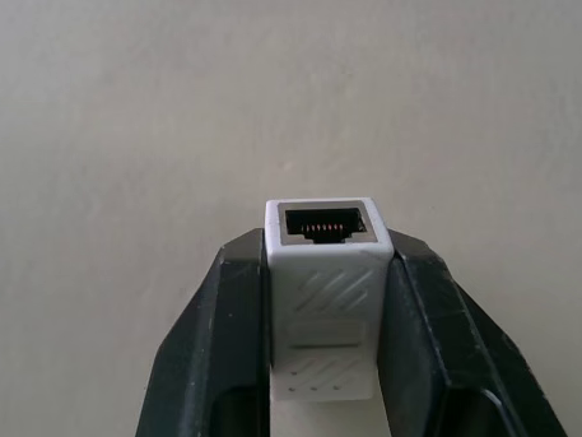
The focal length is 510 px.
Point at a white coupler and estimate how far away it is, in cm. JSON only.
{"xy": [327, 301], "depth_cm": 8.2}
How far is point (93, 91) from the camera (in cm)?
13.0
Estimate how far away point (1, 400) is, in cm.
9.9
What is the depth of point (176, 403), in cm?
6.0
